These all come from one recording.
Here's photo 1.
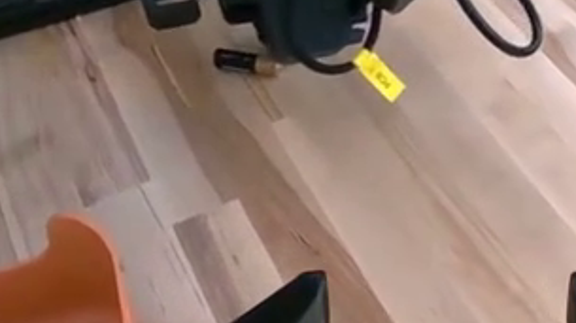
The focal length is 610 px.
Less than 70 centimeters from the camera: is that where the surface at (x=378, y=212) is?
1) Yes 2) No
1) Yes
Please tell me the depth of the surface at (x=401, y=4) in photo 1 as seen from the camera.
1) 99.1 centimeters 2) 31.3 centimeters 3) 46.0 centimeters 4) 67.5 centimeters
2) 31.3 centimeters
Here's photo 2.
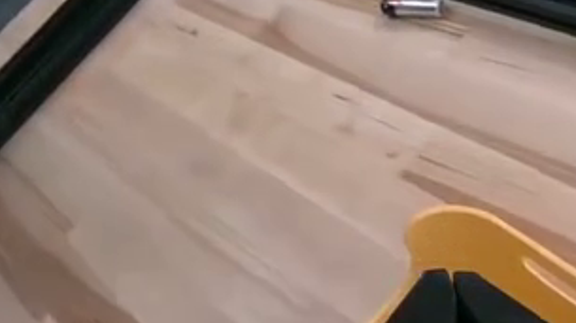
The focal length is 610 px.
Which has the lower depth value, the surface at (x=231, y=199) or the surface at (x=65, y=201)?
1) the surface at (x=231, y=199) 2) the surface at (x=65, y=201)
1) the surface at (x=231, y=199)
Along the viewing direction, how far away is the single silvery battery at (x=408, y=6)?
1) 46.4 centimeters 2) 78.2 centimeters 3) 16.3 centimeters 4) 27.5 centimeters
1) 46.4 centimeters
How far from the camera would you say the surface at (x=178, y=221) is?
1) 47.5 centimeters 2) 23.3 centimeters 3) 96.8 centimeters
1) 47.5 centimeters
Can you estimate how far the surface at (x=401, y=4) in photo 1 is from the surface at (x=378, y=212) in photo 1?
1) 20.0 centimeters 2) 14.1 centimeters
2) 14.1 centimeters
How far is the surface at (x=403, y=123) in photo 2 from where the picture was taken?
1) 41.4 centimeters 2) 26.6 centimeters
1) 41.4 centimeters
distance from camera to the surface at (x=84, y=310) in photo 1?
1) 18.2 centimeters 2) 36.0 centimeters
2) 36.0 centimeters
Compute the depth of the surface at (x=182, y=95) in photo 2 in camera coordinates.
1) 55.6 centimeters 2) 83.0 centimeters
1) 55.6 centimeters
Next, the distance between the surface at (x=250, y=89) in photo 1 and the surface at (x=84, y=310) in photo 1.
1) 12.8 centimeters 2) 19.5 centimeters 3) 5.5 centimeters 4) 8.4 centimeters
2) 19.5 centimeters
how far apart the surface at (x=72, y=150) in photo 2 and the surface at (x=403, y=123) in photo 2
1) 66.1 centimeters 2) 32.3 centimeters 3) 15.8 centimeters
2) 32.3 centimeters
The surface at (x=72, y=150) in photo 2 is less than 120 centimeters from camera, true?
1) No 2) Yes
2) Yes
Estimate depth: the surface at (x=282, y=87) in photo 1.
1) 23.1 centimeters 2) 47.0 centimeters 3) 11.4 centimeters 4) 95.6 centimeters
2) 47.0 centimeters
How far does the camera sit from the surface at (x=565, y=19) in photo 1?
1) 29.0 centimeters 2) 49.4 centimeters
2) 49.4 centimeters
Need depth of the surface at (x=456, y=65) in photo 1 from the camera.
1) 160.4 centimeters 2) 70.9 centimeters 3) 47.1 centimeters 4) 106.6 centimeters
3) 47.1 centimeters
